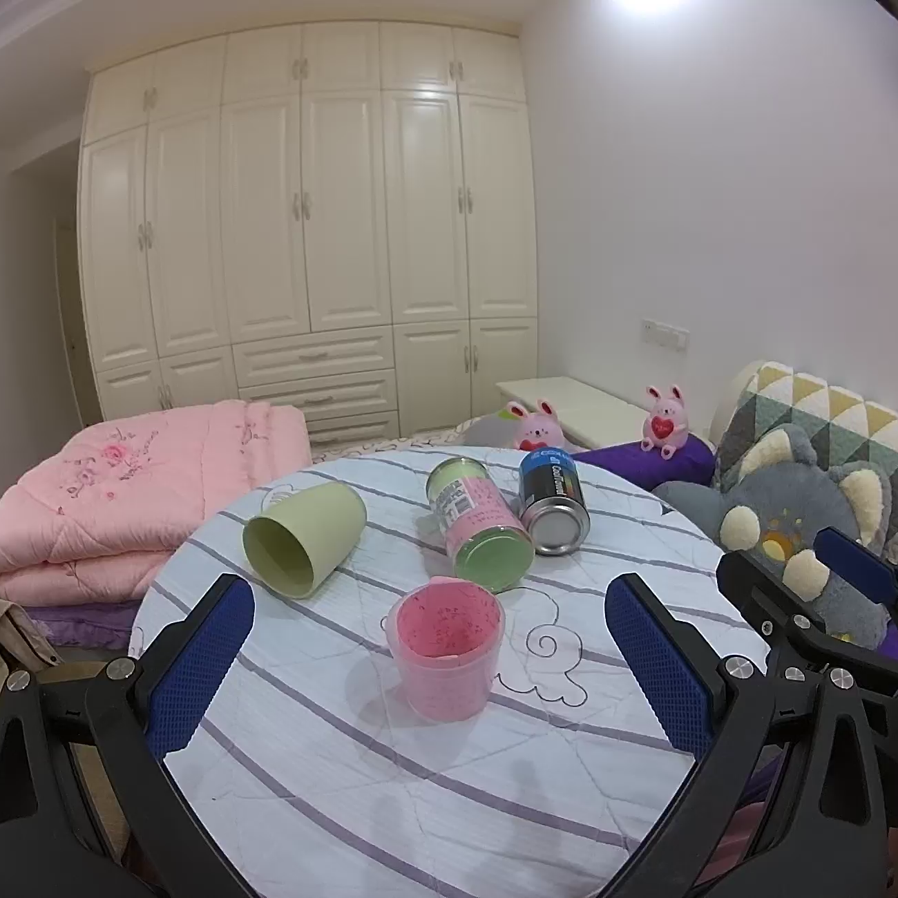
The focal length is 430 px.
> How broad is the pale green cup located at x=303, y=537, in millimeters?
69mm
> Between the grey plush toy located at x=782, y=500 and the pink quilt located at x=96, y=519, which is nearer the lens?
The grey plush toy
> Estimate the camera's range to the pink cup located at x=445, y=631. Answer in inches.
10.2in
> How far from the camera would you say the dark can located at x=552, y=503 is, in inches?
13.9in
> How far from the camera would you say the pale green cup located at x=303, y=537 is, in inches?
12.3in
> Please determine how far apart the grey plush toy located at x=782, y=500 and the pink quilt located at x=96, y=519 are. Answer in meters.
1.377m
